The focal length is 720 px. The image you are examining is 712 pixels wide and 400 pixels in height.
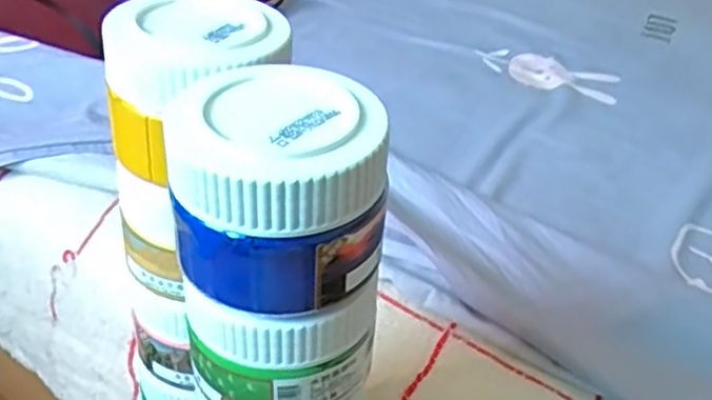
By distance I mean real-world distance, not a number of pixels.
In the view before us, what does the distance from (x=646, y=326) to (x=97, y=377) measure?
0.39 m

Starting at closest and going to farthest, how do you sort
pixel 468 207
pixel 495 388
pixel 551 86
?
1. pixel 495 388
2. pixel 468 207
3. pixel 551 86

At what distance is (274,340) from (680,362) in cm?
33.8

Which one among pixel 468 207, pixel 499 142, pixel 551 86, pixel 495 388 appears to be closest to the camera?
pixel 495 388

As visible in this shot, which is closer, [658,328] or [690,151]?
[658,328]

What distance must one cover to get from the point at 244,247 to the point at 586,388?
0.32 metres

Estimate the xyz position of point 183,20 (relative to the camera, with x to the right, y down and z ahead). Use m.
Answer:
(-0.058, -0.060, 0.240)

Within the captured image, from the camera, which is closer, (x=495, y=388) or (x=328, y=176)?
(x=328, y=176)

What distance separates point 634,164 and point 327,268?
530 millimetres

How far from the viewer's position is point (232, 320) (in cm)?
20.8

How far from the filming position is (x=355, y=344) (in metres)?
0.23

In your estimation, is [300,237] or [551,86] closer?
[300,237]

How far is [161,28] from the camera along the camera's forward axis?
0.771 feet

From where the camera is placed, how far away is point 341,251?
7.66 inches

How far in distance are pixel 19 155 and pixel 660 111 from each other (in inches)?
24.59

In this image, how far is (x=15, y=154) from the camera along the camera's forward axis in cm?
57.0

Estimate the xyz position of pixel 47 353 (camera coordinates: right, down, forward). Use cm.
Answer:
(-24.2, 12.0, 56.2)

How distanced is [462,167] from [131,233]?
40.2 centimetres

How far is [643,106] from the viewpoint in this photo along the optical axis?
0.77 metres

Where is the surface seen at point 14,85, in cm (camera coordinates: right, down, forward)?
(-28.6, -9.6, 59.9)

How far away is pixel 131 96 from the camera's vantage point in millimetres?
230

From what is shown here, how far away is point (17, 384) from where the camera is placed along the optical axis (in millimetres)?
750

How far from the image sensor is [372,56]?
29.89 inches
